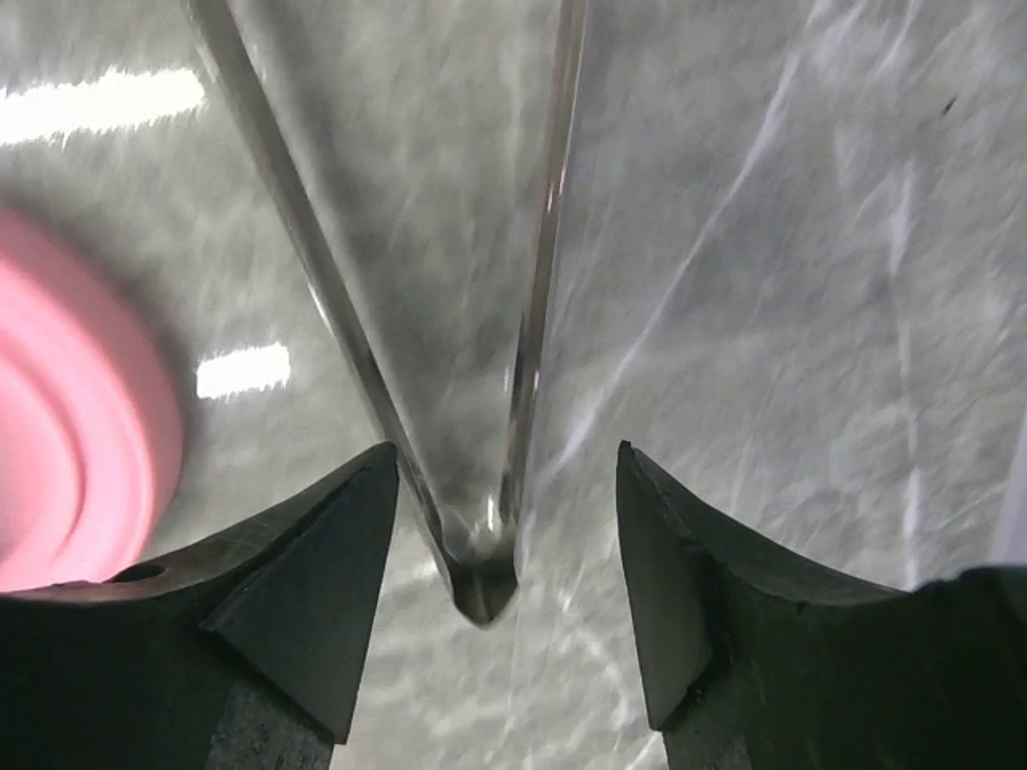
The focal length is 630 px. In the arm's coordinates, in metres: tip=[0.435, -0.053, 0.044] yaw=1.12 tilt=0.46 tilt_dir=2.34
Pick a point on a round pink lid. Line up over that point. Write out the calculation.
Round pink lid: at (90, 421)
Where the gripper would land: (488, 399)
Error right in the picture ≈ -0.091 m
Error up in the picture ≈ 0.013 m, after correcting for the viewing angle (in raw pixels, the point is below the landing spot)
Picture right, in the arm's axes = (cos(yaw), sin(yaw)) = (cos(1.12), sin(1.12)) = (0.436, 0.900)
Picture up, in the arm's axes = (-sin(yaw), cos(yaw)) = (-0.900, 0.436)
Move = error right × picture right + error up × picture up = -0.091 × (0.436, 0.900) + 0.013 × (-0.900, 0.436) = (-0.051, -0.076) m
New position = tip + move = (0.435, -0.053) + (-0.051, -0.076) = (0.384, -0.129) m
Distance to move = √((-0.051)² + (-0.076)²) = 0.092 m
Already lined up (within 0.02 m)? 0.092 ≥ 0.02, so no
